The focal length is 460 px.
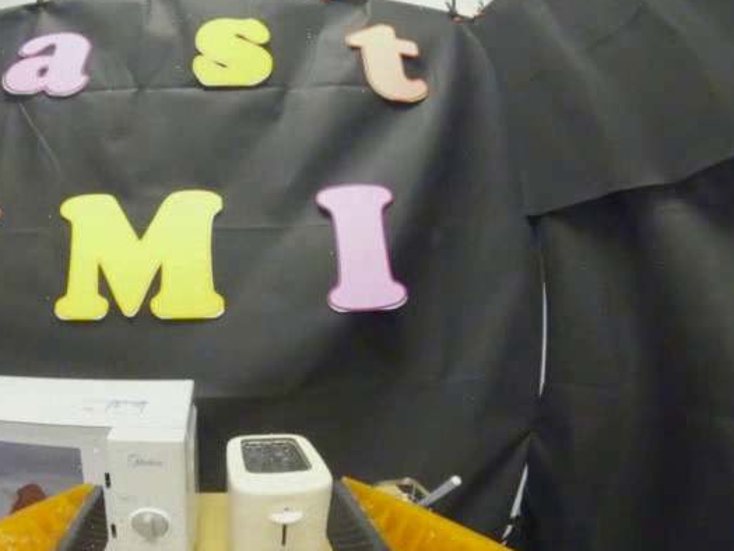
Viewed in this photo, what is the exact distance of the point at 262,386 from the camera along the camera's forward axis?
0.871 meters

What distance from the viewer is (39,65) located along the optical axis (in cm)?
78.4

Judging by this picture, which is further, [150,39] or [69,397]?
[150,39]

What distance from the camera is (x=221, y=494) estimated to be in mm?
707

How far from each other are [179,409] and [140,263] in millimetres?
462

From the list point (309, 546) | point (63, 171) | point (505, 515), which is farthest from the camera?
point (505, 515)

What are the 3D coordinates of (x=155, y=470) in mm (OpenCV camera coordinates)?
(-203, 229, 381)

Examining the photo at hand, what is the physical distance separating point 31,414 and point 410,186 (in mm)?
905

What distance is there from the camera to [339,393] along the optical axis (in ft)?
3.018

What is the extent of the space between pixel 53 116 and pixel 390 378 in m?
1.030

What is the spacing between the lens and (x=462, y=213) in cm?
107.7

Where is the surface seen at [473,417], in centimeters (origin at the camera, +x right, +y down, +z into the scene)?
(27.1, 35.8, 99.9)

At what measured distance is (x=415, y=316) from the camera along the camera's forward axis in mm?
993

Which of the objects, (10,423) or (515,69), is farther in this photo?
(515,69)

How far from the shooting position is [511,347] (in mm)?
1040

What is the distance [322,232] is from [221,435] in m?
0.531

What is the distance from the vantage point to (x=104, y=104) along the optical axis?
853mm
